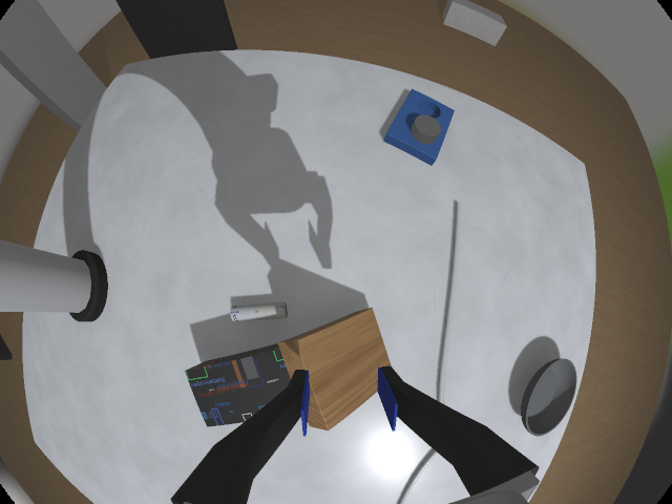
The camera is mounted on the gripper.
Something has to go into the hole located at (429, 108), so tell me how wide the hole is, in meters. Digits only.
0.030
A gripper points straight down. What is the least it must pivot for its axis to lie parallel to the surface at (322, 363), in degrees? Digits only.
46
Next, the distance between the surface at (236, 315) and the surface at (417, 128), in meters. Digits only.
0.251
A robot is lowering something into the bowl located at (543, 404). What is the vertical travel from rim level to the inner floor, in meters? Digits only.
0.025
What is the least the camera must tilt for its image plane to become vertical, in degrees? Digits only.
79
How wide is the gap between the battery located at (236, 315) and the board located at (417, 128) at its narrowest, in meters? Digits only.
0.197
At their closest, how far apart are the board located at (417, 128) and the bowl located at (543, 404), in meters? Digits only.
0.259
